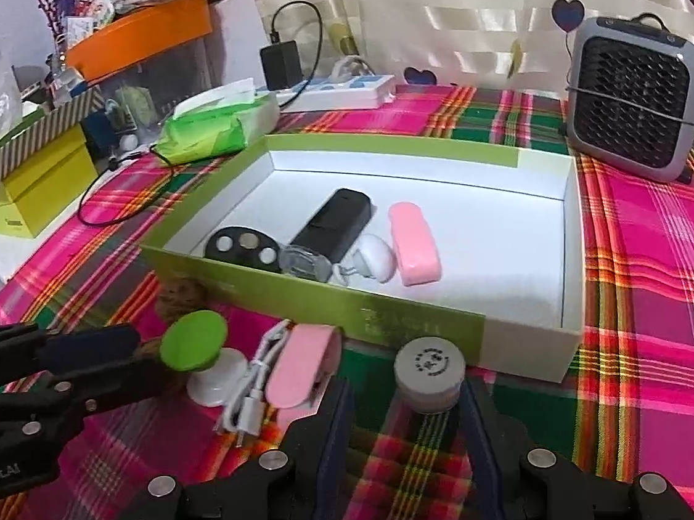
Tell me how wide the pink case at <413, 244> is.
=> 21 mm.
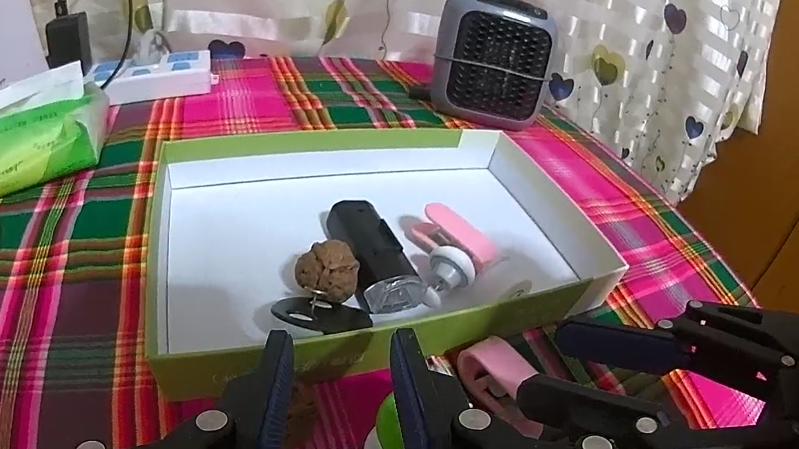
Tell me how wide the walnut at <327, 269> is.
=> 27 mm.
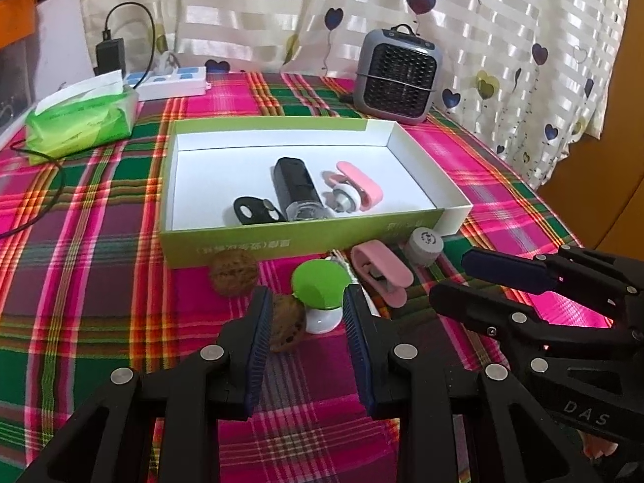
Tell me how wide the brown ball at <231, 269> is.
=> 28 mm.
